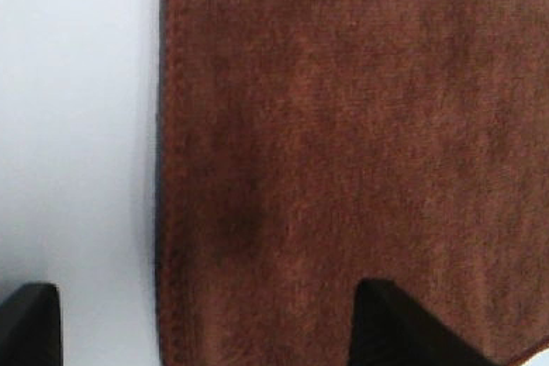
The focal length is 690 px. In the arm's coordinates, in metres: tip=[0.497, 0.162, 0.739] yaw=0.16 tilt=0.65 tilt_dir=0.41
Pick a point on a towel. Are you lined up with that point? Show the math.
Towel: at (403, 95)
Going straight down, the gripper lands at: (139, 290)
Gap right in the picture: about 0.085 m
Gap up in the picture: about 0.033 m
Picture right, in the arm's axes = (cos(yaw), sin(yaw)) = (cos(0.16), sin(0.16)) = (0.987, 0.159)
Picture up, in the arm's axes = (-sin(yaw), cos(yaw)) = (-0.159, 0.987)
Move = gap right * picture right + gap up * picture up = 0.085 * (0.987, 0.159) + 0.033 * (-0.159, 0.987) = (0.079, 0.046) m
Goal = tip + move = (0.497, 0.162) + (0.079, 0.046) = (0.576, 0.208) m
Length of the move = sqrt(0.079^2 + 0.046^2) = 0.091 m
Lined up (within 0.02 m)? 0.091 >= 0.02, so no
